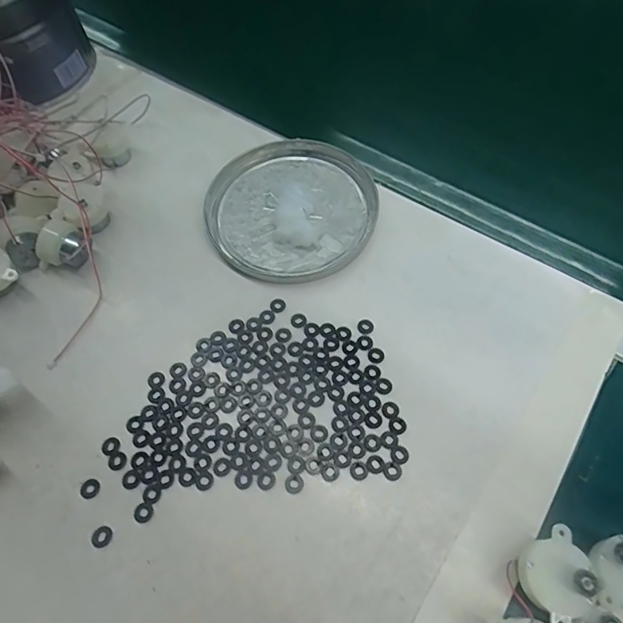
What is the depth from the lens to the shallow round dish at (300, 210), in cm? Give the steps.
Opposite edges: (202, 210), (378, 210)
Actual size parallel to the image plane ≈ 13.7 cm
Apparent size = 378 - 202 = 176 px
Focal length ≈ 450 px
Distance from the camera = focal length · actual size / apparent size = 450 · 13.7 / 176 = 35.0 cm
